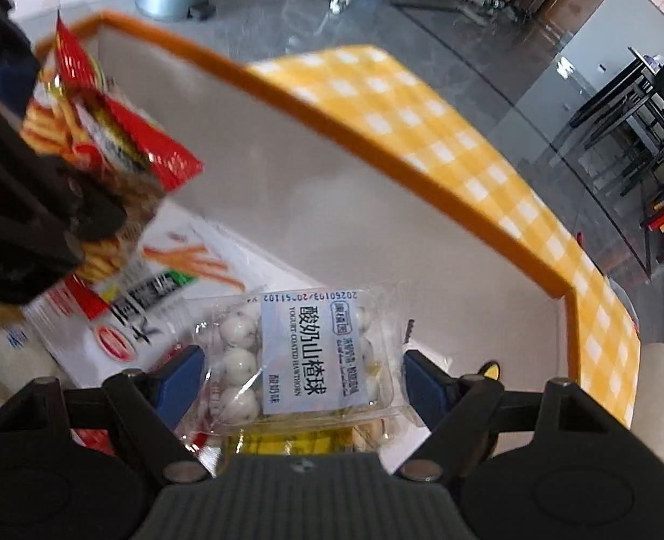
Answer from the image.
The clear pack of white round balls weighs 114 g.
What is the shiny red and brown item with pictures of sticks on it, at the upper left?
It is a snack packet.
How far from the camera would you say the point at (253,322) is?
14.0 centimeters
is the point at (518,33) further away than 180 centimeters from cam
yes
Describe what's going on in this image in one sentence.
A gripper with blue pads is around a clear pack of white balls above a white bin with an orange rim that holds other packaged snacks.
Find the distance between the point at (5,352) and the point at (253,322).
10.0 centimeters
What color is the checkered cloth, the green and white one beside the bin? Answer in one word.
Yellow
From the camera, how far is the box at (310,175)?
18.7 centimeters
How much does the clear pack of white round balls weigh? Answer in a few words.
114 g
